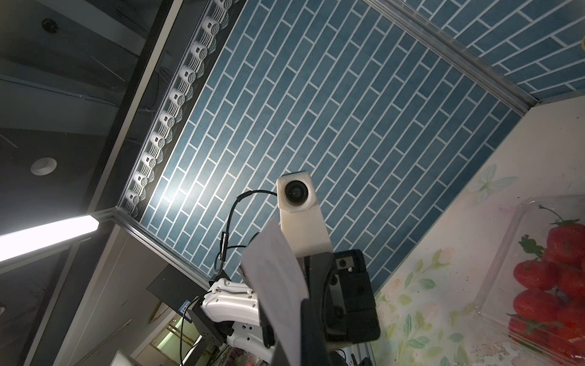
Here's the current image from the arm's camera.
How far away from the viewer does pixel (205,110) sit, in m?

~0.705 m

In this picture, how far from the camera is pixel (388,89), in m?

~0.612 m

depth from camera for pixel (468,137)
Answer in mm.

~598 mm

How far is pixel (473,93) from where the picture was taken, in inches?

~22.8 in

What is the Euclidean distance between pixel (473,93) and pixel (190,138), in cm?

~89.1 cm

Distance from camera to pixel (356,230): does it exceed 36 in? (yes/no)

no

